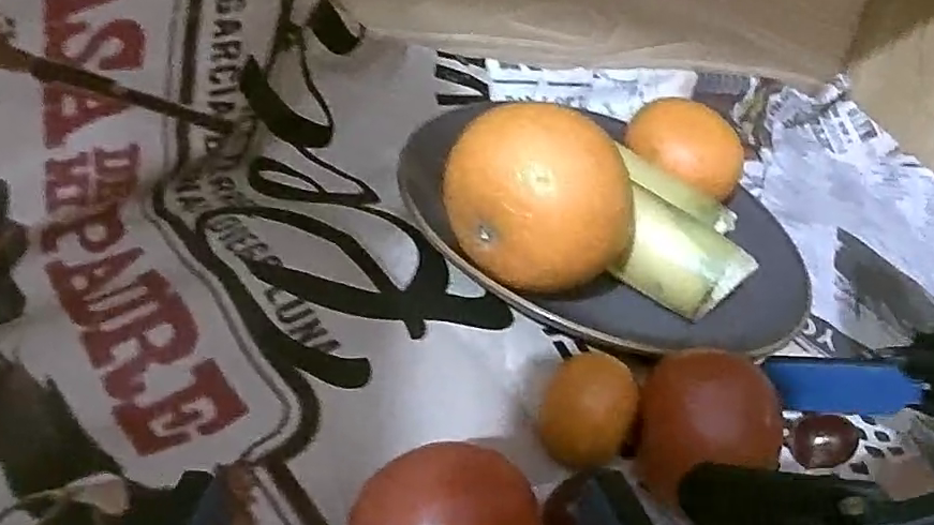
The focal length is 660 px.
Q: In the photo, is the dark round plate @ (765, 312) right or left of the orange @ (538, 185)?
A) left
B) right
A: B
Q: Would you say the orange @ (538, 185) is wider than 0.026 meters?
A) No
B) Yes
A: B
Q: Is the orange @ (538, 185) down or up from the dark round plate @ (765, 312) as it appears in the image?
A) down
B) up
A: B
